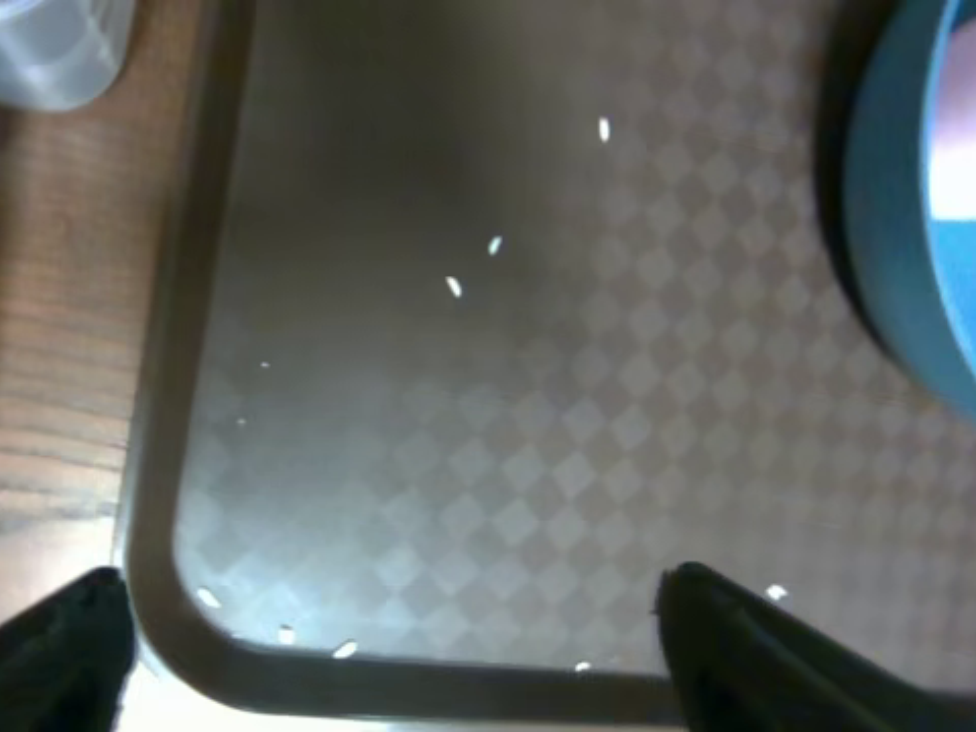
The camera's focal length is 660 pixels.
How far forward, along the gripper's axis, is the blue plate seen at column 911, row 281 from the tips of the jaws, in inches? ~4 inches
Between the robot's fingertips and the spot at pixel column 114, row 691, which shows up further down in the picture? The spot at pixel column 114, row 691
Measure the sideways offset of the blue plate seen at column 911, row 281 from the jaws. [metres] 0.15 metres to the right
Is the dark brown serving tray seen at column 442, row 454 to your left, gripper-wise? No
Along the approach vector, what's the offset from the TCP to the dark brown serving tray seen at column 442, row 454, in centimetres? ~10 centimetres
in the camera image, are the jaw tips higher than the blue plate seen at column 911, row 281 No
